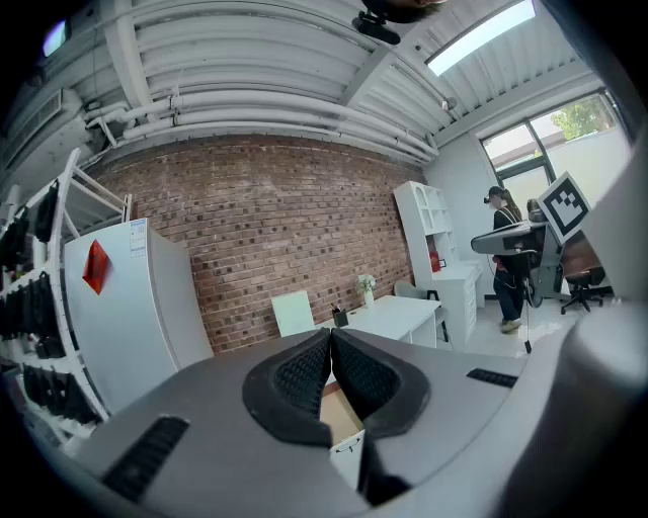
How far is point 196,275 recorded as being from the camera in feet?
2.815

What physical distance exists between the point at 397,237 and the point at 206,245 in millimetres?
1859

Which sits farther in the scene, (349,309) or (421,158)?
(421,158)

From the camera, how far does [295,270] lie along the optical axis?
115.9 cm

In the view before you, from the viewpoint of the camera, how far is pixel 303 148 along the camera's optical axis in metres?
1.284

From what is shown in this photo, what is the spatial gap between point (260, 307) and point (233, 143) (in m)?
1.373

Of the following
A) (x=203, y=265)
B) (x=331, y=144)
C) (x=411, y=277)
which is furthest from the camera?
(x=411, y=277)

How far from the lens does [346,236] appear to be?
1388 millimetres

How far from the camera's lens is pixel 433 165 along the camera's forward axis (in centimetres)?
200.7

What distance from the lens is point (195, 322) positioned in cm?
69.0

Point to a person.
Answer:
(506, 258)

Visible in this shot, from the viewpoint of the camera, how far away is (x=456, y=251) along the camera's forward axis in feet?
6.290

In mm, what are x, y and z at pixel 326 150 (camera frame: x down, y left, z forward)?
(-1106, -16, 1396)

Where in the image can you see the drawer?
(339, 409)

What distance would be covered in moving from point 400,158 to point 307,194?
5.728 ft

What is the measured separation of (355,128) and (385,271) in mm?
1513

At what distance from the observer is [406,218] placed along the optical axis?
159.4cm

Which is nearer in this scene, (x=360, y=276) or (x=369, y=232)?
(x=360, y=276)

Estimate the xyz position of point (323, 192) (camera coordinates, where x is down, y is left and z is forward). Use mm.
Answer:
(-584, 13, 1328)
